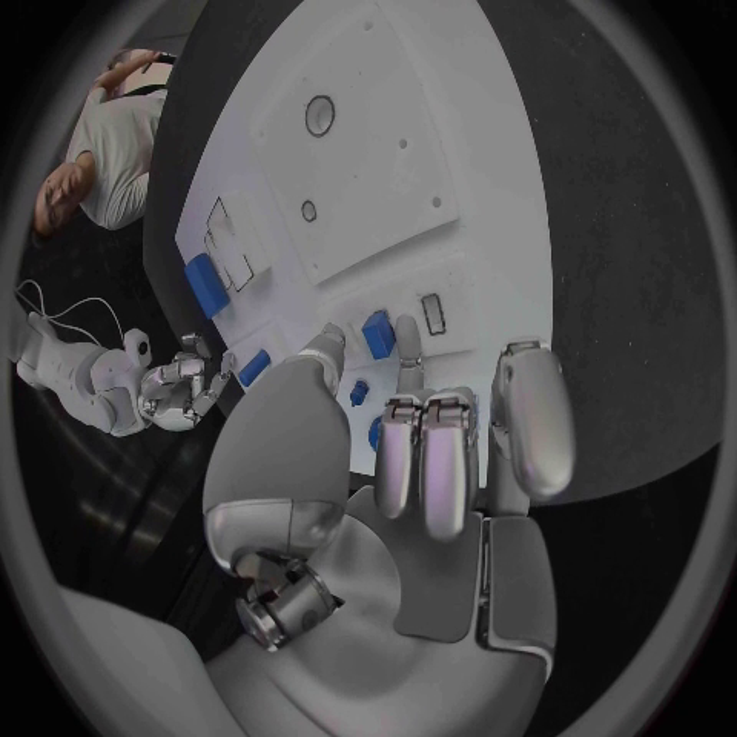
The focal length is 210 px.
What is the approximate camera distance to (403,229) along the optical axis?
0.350 feet

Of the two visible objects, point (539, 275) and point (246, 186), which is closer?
point (539, 275)

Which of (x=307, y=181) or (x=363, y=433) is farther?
(x=363, y=433)

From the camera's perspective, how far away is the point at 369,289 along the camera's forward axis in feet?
0.44

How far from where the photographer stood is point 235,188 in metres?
0.14

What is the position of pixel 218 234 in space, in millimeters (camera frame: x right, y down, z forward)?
(-149, -107, 153)

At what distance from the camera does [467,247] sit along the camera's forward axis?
0.343ft

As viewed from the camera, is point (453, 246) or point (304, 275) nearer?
point (453, 246)

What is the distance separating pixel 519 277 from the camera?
99 millimetres

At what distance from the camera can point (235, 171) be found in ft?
0.42

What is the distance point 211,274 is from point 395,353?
221 mm

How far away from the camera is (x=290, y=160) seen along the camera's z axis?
0.345ft

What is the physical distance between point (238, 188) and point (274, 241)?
0.06 metres

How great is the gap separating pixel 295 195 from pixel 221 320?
0.21 metres

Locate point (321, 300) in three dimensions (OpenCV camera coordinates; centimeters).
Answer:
(-4.1, -4.6, 16.4)

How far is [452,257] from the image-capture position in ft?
0.35

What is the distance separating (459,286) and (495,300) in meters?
0.03

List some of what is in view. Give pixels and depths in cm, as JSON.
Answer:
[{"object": "small blue peg", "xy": [376, 332], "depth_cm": 12.9}]
